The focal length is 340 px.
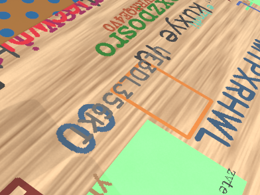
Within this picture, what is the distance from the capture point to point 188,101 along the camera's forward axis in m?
0.18

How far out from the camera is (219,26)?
24.3 centimetres

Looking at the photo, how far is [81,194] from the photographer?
0.14 meters

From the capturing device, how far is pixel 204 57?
0.701 feet

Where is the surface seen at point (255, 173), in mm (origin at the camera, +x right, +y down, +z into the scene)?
(59, 36, 161)

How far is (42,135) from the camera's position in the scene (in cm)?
14.9

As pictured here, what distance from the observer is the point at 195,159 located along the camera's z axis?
158mm

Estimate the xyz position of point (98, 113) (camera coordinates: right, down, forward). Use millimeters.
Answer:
(-15, 8, 164)

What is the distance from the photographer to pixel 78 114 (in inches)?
6.33

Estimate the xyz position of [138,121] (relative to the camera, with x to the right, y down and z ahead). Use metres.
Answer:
(0.004, 0.012, 0.166)

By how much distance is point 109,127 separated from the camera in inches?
6.29

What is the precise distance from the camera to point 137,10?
0.763 feet
